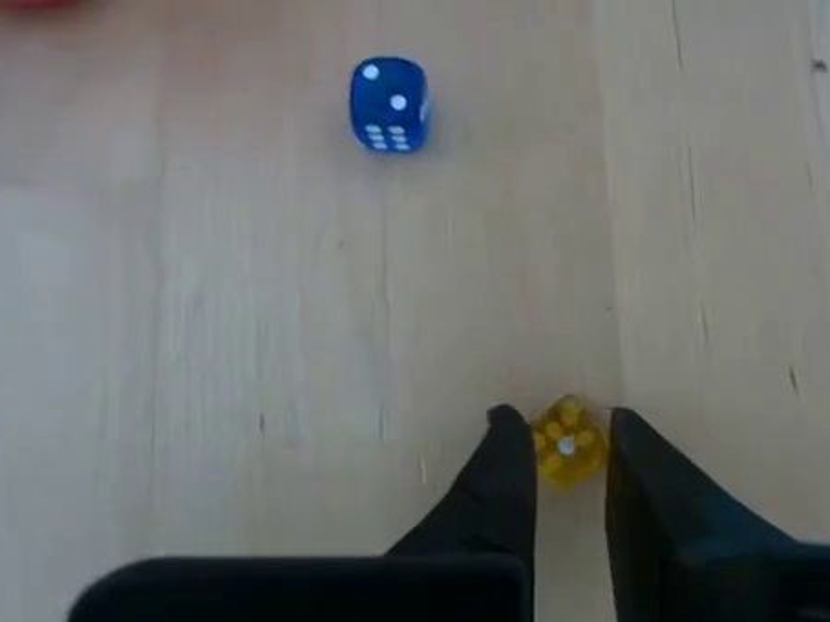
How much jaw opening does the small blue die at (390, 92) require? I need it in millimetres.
Approximately 15 mm.
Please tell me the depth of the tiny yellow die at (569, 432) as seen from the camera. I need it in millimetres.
Depth: 96 mm.
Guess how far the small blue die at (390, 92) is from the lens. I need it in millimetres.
115 mm, roughly.
